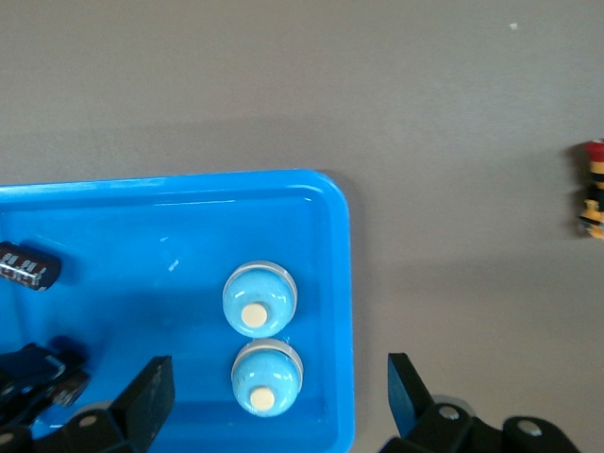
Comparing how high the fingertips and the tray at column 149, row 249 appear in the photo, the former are lower.
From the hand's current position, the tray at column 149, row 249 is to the left.
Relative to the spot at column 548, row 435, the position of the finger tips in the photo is higher.
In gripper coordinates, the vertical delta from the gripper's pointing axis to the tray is 2.3 cm up.
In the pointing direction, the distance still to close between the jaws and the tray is 16.0 cm.
